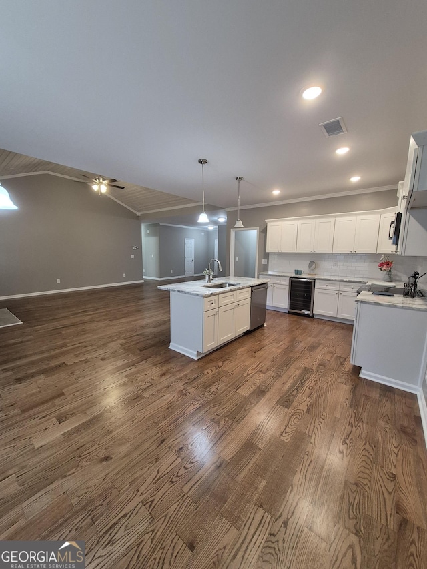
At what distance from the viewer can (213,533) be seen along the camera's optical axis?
3.69ft

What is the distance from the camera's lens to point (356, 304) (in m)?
2.58

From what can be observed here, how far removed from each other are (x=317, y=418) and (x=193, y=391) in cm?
119

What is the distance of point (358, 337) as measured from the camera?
2.60 m

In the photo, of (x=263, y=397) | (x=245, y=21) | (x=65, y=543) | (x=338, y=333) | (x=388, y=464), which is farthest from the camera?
(x=338, y=333)

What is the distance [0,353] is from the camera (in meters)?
3.00

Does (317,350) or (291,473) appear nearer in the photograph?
(291,473)

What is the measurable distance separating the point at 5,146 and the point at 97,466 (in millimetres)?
3863

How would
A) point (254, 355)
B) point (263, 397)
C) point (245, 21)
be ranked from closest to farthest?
point (245, 21) → point (263, 397) → point (254, 355)

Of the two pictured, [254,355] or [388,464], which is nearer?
[388,464]

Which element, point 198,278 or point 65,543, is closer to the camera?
point 65,543

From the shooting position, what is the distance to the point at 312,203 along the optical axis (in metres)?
5.20

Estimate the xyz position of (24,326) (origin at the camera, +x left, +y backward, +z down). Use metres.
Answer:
(3.53, -4.07, 0.78)

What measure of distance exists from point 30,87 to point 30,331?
11.8 feet

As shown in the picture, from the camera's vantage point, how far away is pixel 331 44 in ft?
4.66

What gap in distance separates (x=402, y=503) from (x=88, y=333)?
13.8ft

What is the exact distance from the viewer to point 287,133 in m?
2.47

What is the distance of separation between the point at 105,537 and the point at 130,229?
9.27 metres

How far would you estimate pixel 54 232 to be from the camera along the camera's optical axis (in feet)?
23.1

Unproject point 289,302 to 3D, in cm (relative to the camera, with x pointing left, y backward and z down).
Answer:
(-180, -519, 43)

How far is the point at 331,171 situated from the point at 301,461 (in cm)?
395

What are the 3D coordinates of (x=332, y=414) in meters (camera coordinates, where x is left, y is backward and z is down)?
(-1.08, -1.99, 1.18)

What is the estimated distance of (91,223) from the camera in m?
7.94
